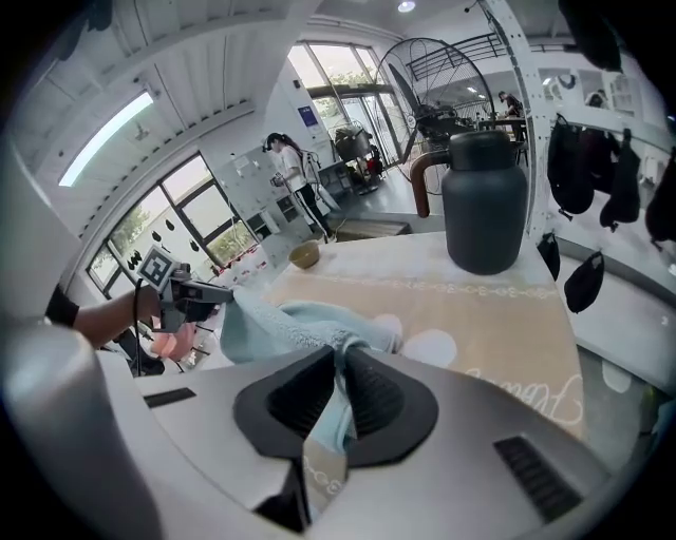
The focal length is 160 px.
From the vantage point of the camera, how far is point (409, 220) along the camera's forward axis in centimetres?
161.1

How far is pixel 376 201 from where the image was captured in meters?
2.42

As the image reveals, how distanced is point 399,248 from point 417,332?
228mm

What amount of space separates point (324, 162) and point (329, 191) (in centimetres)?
66.5

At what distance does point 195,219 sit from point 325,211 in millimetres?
2559

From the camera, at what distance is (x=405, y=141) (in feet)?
13.37

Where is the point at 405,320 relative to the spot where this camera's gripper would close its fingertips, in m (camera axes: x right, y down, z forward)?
(0.109, 0.030, 0.129)

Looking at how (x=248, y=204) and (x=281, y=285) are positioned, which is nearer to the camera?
(x=281, y=285)

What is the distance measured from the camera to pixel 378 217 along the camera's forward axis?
195.4 centimetres

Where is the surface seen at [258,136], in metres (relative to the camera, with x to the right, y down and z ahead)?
(-1.518, -2.423, 2.242)

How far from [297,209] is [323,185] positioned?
2.768ft

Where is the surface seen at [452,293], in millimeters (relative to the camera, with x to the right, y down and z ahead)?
(184, 43, 229)

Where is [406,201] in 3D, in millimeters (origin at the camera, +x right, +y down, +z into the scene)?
(870, -880, 1949)

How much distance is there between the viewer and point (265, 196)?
2362 mm

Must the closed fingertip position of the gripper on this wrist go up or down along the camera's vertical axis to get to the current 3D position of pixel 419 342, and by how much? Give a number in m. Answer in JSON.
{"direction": "down", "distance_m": 0.051}

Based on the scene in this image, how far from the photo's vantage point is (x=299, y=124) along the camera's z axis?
2.52 metres

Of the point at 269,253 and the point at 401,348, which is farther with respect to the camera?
the point at 269,253

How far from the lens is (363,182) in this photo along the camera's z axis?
11.115 ft

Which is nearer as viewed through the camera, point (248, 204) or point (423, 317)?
point (423, 317)

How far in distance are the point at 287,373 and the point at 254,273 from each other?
299.3 cm

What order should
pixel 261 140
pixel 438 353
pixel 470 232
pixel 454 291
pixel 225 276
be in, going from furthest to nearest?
1. pixel 225 276
2. pixel 261 140
3. pixel 454 291
4. pixel 470 232
5. pixel 438 353

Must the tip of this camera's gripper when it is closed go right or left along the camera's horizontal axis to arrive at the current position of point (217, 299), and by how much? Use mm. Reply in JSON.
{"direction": "left", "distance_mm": 230}

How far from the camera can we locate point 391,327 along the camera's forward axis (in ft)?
0.78

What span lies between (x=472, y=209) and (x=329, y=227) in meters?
2.42

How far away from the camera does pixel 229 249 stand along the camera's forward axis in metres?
2.86

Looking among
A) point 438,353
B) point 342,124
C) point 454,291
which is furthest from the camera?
point 342,124

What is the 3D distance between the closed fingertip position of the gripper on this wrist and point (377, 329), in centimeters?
14.4
